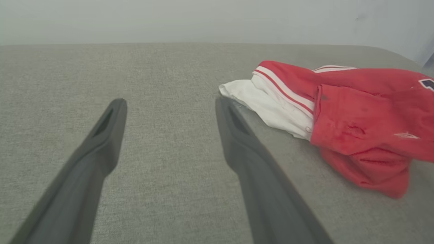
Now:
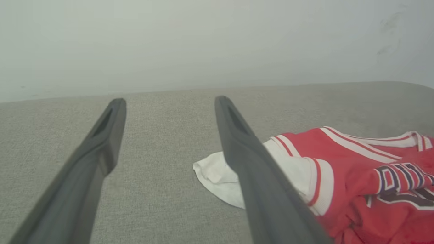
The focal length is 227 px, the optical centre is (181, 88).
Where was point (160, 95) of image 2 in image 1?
[131, 46]
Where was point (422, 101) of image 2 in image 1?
[391, 65]
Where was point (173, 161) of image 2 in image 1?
[136, 108]
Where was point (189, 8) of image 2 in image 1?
out of view
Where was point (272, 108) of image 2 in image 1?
[244, 63]
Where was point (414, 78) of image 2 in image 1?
[387, 46]
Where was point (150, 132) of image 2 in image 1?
[115, 81]
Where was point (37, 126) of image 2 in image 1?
out of view
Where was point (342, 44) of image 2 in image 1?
[324, 6]
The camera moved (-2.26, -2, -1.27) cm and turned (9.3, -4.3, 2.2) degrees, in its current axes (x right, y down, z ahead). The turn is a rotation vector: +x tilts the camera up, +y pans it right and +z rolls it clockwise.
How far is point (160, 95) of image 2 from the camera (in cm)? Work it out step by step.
Same point in image 1: (131, 46)
Lens distortion: small
With the camera's turn undone = (131, 46) rotated by (-9.3, 4.3, -2.2) degrees = (148, 85)
Shift in x = 148 - 160 = -12 px
Pixels from centre = 148 - 181 = -33 px
Depth = (focal length * move right - pixels from centre * move ahead) / shift = (227 * (-2.26) - (-33) * (-1.27)) / (-12) = (-513.02 - 41.91) / (-12) = -554.93 / (-12) = 46.2 cm
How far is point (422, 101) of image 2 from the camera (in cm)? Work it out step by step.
Same point in image 1: (391, 65)
Lens distortion: too large to triangulate
Depth: about 45.3 cm
